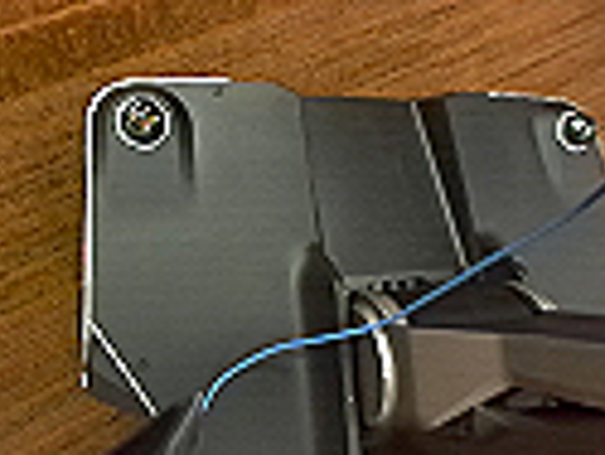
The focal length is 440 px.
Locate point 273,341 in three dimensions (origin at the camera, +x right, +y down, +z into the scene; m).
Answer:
(-0.027, 0.104, 0.400)

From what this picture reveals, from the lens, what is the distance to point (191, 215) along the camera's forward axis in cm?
42.2

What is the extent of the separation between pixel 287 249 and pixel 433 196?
21.9cm

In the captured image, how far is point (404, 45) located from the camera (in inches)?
35.27

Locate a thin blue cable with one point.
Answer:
[438,292]

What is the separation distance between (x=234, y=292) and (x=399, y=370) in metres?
0.159

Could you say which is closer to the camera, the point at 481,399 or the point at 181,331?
the point at 481,399

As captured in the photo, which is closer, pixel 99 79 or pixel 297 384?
pixel 297 384

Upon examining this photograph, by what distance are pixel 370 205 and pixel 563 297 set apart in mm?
263

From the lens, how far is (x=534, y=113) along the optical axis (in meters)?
0.608

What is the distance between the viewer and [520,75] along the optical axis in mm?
986

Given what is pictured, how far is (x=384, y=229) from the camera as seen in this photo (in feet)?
1.695

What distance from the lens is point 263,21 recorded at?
80.6 cm

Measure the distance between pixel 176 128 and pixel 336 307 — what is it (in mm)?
238

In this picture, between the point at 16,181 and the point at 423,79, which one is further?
the point at 423,79

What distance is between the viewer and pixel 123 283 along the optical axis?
1.274 ft

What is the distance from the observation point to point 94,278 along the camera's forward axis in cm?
38.0

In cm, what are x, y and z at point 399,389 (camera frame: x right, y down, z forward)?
(7.5, 12.7, 35.3)
